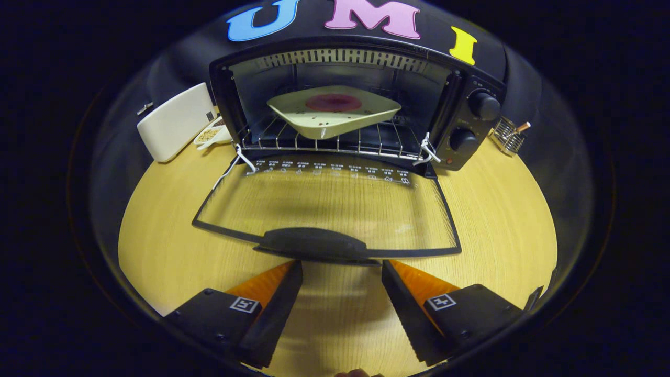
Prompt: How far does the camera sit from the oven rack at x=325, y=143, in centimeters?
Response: 20.6

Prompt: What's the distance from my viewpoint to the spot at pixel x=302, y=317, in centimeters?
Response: 12.1

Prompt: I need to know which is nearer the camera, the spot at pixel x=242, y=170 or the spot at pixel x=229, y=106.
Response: spot at pixel x=229, y=106

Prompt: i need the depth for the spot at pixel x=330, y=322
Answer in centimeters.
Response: 11.9

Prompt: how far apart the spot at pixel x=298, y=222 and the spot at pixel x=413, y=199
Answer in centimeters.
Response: 14.8

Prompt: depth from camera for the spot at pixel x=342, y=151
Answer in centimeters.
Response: 20.3

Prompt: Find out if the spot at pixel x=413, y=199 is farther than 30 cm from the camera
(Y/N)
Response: N

